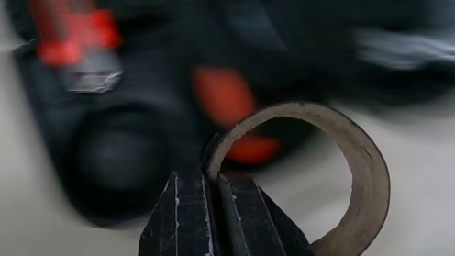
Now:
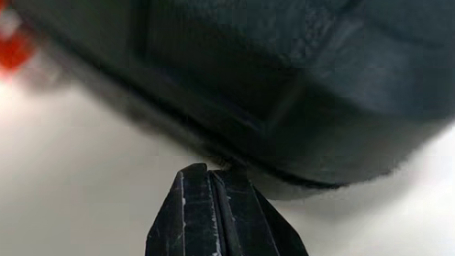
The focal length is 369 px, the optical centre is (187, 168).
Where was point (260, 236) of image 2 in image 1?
on the gripper
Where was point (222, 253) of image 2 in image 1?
on the gripper
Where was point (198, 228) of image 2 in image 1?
on the gripper
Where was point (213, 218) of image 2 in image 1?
on the gripper
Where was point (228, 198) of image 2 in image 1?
on the gripper
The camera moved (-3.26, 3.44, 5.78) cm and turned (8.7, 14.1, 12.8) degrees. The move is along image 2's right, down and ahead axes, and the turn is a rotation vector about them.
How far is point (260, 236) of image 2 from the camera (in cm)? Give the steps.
Match in image 1: it moves with the camera, so can't triangulate
Estimated depth ≈ 6.7 cm
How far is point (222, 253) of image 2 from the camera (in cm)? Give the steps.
Match in image 1: it moves with the camera, so can't triangulate
Estimated depth ≈ 6.5 cm
